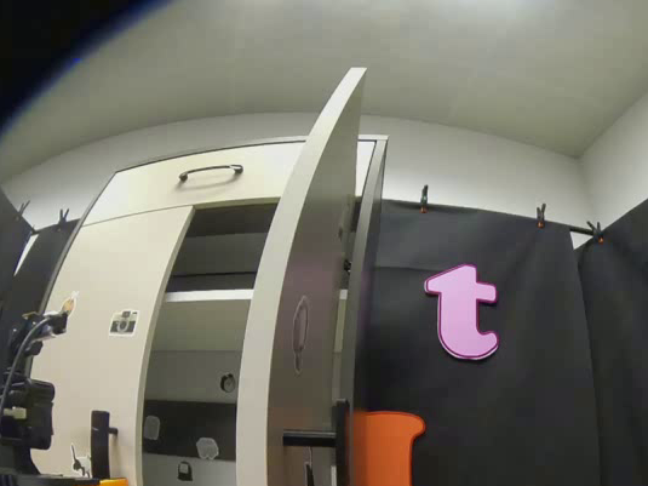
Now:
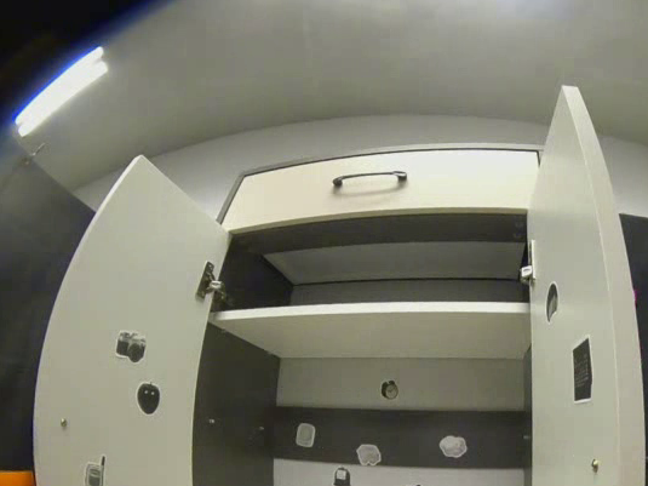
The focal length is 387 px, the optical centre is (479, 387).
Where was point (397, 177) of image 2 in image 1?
[234, 170]
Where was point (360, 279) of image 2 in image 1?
[208, 272]
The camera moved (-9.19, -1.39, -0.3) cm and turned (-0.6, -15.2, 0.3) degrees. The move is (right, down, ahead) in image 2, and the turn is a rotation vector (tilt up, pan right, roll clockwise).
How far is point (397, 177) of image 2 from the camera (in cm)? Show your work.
In image 1: (234, 170)
Lens distortion: too large to triangulate
Estimated depth ≈ 35.0 cm
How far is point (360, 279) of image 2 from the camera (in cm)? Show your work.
In image 1: (208, 272)
Lens distortion: too large to triangulate
Estimated depth ≈ 53.2 cm
